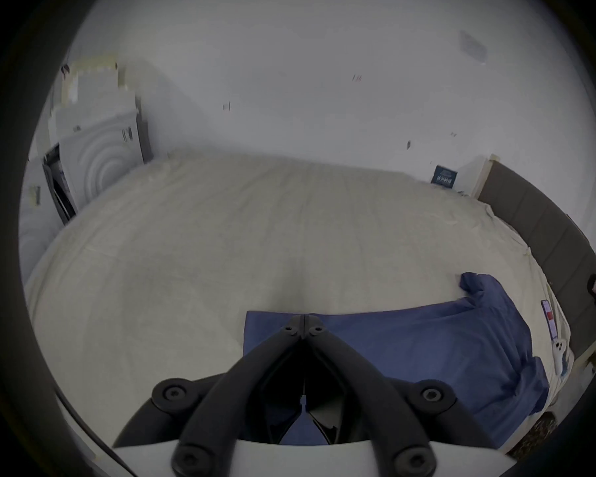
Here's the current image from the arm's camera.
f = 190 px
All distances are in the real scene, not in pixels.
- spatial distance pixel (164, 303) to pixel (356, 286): 32.8 centimeters
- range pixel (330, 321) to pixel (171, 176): 75.3 centimeters
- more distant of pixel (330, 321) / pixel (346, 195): Pixel (346, 195)
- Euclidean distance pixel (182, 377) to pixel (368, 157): 107.1 centimeters
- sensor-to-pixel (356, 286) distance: 31.0 centimeters
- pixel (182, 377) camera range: 17.0 centimeters
